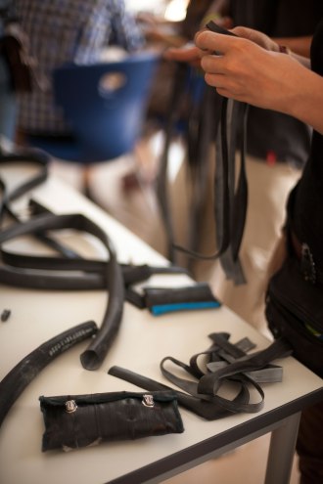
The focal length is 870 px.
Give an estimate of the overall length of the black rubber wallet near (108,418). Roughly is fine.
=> 180 mm
